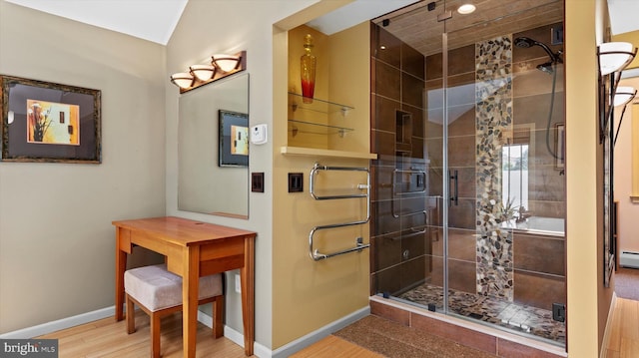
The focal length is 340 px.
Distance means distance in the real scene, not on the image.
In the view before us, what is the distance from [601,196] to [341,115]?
1.93 metres

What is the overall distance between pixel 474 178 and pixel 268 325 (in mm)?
2383

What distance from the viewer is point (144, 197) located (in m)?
3.02

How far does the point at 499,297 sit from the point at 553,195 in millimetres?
1038

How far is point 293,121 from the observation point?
8.93ft

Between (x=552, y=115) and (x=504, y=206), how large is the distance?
0.90m

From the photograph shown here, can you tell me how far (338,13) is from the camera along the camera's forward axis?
8.98 ft

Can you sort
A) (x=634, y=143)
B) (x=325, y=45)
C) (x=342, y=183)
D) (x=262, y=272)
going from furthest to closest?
(x=634, y=143) > (x=325, y=45) > (x=342, y=183) > (x=262, y=272)

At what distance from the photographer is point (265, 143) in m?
2.16

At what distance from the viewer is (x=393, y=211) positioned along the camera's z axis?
10.5 ft

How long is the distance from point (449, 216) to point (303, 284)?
1687 millimetres

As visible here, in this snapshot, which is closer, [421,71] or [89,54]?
[89,54]

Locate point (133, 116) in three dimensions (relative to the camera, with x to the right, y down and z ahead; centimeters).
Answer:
(-161, -54, 295)

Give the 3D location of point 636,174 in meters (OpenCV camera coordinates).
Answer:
(4.13, -0.07, 4.46)

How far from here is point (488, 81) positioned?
3289 millimetres

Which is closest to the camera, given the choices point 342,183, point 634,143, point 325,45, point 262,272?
point 262,272

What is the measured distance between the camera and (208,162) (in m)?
2.73

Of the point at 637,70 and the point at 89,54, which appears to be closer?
the point at 89,54

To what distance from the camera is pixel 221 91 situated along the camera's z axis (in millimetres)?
2576

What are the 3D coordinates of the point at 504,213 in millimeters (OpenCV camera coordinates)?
(1747, 330, 3225)

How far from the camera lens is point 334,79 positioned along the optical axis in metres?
3.12

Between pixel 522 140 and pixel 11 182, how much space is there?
4.04 m

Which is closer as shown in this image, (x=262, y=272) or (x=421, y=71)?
(x=262, y=272)
